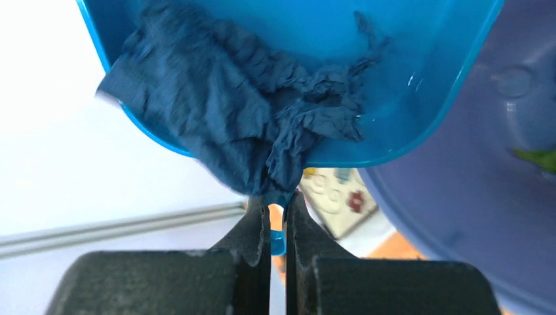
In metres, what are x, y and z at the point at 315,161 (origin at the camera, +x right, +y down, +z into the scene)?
(0.013, 0.001, 0.113)

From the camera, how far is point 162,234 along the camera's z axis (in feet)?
2.171

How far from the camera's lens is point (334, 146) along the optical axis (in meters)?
0.117

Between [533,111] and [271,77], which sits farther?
[533,111]

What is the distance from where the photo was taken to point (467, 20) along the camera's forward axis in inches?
3.36

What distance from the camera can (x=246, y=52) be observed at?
0.111 meters

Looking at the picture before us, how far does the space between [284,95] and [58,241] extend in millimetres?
635

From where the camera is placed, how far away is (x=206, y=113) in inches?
4.21

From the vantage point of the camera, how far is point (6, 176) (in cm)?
41.0

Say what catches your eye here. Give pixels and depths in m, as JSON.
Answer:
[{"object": "green scrap", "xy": [539, 158], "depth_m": 0.301}, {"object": "dustpan", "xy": [419, 73], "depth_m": 0.106}, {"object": "bin", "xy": [472, 210], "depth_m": 0.192}]

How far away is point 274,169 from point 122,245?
2.052 ft

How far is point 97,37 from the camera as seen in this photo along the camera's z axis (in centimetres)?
8.4

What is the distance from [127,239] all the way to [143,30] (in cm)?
63.5

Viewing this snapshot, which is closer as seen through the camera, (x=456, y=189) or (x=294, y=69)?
(x=294, y=69)

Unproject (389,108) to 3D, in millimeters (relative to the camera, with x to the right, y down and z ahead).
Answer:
(44, -21, 117)

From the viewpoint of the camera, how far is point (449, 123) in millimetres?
248

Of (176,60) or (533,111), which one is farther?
(533,111)

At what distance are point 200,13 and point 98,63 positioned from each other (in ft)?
1.057
